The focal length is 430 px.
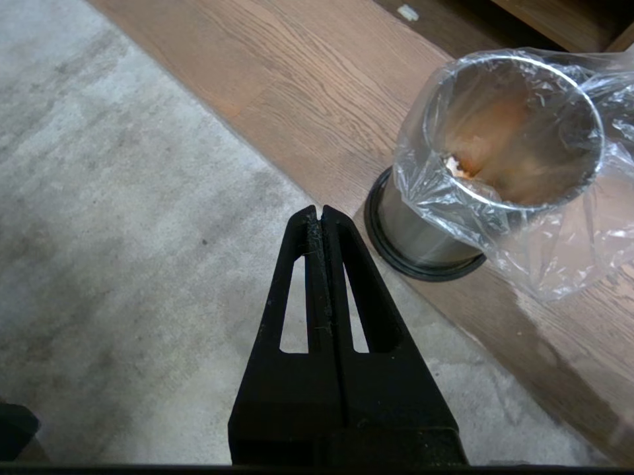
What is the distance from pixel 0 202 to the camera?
2.514 ft

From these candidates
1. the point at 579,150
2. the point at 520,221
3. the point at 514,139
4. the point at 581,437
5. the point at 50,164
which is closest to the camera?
the point at 520,221

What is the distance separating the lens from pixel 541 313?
75.7cm

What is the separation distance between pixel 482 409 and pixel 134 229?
67.3cm

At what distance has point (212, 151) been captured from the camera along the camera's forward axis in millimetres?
819

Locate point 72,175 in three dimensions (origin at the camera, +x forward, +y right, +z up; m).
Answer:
(0.789, -0.474, 0.120)

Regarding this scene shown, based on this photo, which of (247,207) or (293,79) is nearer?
(247,207)

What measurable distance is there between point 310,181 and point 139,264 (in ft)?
1.150

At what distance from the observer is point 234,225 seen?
2.543ft

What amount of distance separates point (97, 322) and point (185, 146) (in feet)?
1.206

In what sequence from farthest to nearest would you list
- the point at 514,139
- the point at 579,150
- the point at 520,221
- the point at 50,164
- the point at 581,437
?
the point at 50,164 → the point at 581,437 → the point at 514,139 → the point at 579,150 → the point at 520,221

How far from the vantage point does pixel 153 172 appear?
2.623 ft

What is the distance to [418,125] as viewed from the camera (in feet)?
1.636

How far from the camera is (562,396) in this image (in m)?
0.720

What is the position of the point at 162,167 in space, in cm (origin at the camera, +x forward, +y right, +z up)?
(80.3, -30.1, 13.6)

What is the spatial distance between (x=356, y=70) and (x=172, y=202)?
0.467 metres

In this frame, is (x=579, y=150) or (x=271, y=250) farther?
(x=271, y=250)

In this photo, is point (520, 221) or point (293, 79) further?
point (293, 79)

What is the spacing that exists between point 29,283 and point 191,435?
0.400 metres

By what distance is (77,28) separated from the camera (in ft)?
2.933

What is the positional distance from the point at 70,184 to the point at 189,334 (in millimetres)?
378

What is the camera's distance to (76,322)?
27.91 inches

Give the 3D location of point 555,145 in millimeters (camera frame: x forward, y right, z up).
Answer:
(557, 296, 115)
